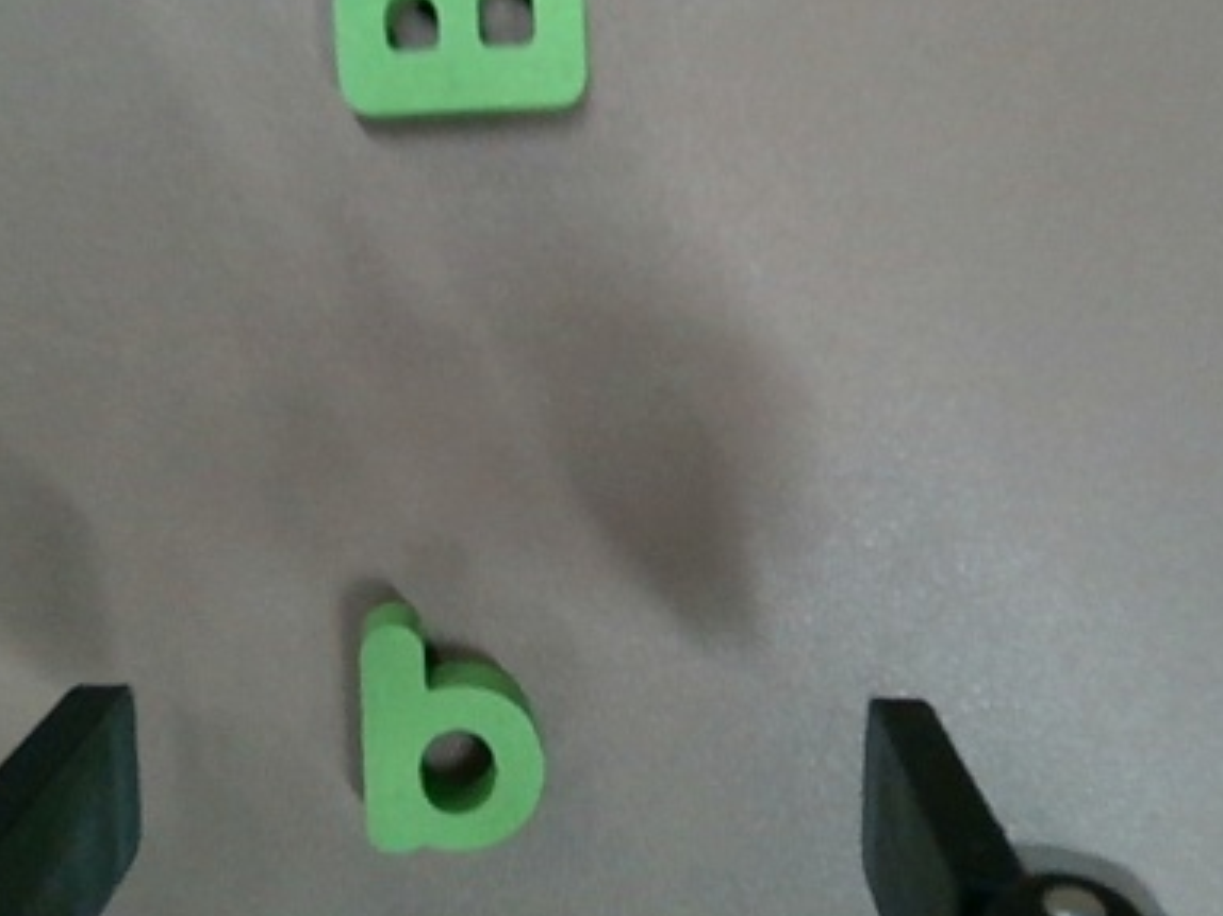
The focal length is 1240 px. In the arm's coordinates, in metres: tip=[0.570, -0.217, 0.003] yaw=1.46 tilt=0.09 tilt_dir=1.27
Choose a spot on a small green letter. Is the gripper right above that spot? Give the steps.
Small green letter: pixel (413, 706)
Where the gripper would land: (503, 745)
Error right in the picture: about -0.012 m
Error up in the picture: about 0.006 m
Picture right, in the arm's axes = (cos(yaw), sin(yaw)) = (cos(1.46), sin(1.46)) = (0.111, 0.994)
Picture up, in the arm's axes = (-sin(yaw), cos(yaw)) = (-0.994, 0.111)
Move = error right * picture right + error up * picture up = -0.012 * (0.111, 0.994) + 0.006 * (-0.994, 0.111) = (-0.007, -0.011) m
New position = tip + move = (0.570, -0.217) + (-0.007, -0.011) = (0.563, -0.228) m
Length of the move = sqrt((-0.007)^2 + (-0.011)^2) = 0.013 m
Lined up (within 0.02 m)? 0.013 < 0.02, so yes
